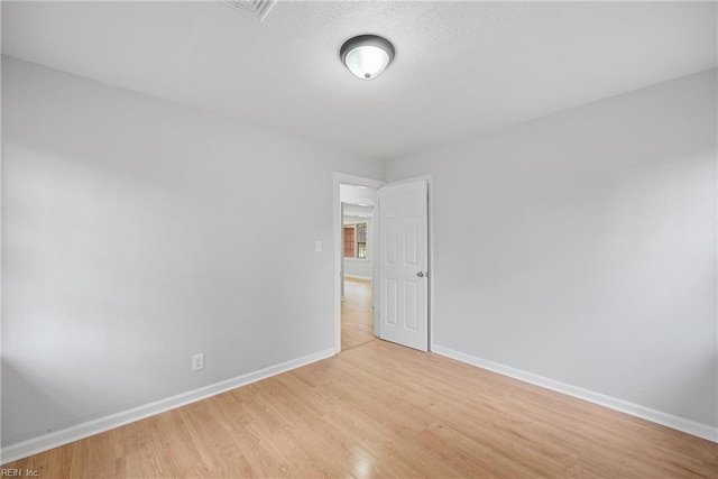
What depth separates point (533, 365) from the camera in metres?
2.78

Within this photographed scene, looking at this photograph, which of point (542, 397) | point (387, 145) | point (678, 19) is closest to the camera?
point (678, 19)

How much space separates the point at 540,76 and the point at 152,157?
2.93 m

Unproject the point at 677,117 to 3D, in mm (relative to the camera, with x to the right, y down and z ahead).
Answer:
(2251, -865, 2102)

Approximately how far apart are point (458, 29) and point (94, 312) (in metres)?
2.93

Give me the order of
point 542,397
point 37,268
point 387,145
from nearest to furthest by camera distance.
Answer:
point 37,268, point 542,397, point 387,145

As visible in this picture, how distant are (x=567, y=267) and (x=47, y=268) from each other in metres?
3.87

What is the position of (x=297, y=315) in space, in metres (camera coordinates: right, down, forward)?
(-0.66, 0.82, 3.18)

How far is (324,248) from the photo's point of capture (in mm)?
3449

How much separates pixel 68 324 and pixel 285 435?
163 centimetres

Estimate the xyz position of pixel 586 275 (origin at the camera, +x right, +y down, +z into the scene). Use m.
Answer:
(1.90, 0.30, 2.48)

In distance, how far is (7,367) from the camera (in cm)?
179

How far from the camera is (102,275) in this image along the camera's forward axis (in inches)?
82.4

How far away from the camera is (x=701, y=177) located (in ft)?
6.60

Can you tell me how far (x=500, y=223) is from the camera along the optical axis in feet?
9.90

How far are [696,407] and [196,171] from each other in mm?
4078

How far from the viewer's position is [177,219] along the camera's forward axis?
2414 millimetres

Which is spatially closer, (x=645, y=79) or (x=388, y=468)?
(x=388, y=468)

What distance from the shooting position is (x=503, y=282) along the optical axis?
299 cm

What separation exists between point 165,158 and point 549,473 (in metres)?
3.35

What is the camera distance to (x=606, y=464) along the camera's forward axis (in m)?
1.76

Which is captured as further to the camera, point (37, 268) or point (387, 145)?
point (387, 145)

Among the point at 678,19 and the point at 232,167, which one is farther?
the point at 232,167
